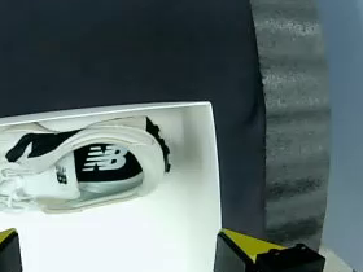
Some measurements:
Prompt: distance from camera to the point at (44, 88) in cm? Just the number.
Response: 32.9

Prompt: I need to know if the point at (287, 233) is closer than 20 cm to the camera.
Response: No.

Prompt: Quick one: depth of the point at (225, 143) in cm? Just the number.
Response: 37.2

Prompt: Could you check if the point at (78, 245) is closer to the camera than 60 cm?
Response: Yes.

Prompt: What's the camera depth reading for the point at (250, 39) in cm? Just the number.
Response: 36.1

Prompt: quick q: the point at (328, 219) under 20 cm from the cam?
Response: No.

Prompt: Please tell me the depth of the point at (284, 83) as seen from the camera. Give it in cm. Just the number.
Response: 37.5

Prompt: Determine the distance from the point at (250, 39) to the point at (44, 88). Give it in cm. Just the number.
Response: 29.2

